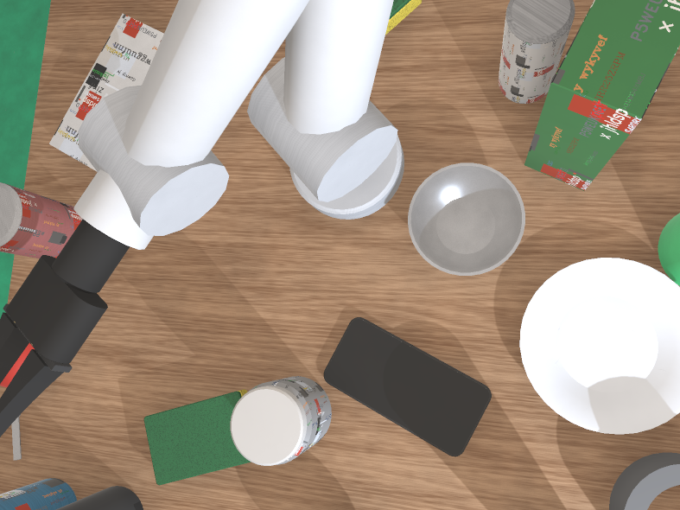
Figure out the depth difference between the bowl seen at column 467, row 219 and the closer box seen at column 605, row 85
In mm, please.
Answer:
200
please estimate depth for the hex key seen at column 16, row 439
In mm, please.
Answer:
661
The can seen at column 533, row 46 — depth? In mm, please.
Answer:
478
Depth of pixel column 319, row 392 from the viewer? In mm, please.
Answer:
575
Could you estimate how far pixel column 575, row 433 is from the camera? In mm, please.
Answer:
548
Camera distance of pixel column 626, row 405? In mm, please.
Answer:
532
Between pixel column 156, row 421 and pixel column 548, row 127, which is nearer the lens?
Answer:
pixel column 548, row 127
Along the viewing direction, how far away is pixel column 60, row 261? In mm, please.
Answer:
499
